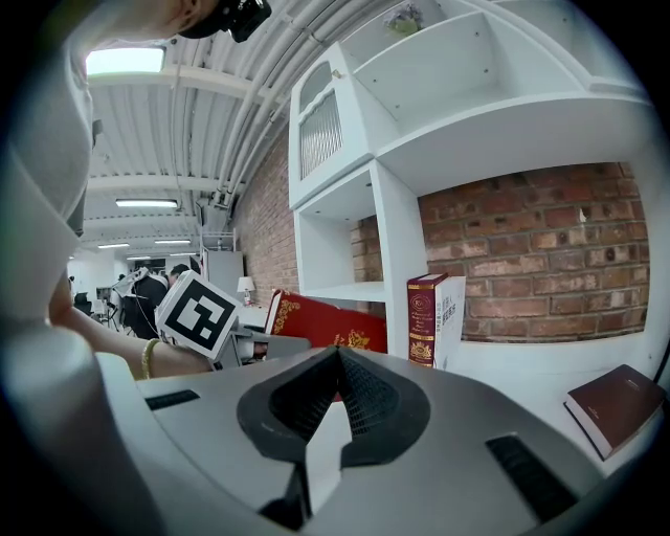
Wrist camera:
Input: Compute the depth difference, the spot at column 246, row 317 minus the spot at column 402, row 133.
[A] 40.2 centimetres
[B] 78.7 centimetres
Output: [B] 78.7 centimetres
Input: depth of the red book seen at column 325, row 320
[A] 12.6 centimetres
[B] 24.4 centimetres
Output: [B] 24.4 centimetres
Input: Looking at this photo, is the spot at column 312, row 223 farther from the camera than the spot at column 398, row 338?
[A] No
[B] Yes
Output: [B] Yes
